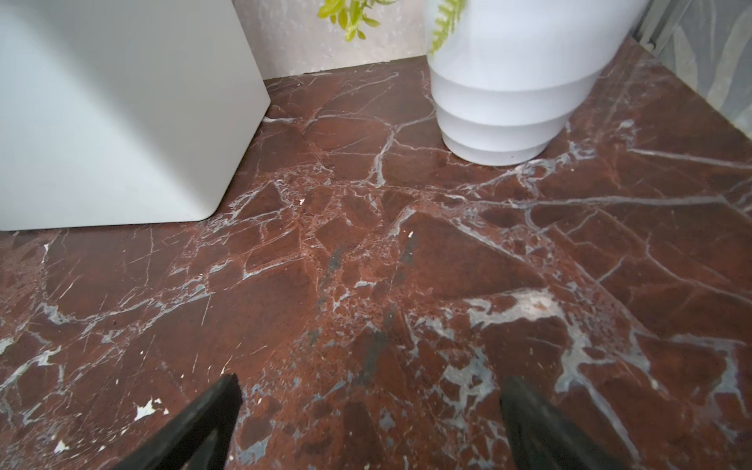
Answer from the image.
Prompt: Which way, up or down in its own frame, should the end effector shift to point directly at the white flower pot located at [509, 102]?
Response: up

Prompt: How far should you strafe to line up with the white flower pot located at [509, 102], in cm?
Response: 9.2cm to the right

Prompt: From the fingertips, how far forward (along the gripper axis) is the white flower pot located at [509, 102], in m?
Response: 0.120m

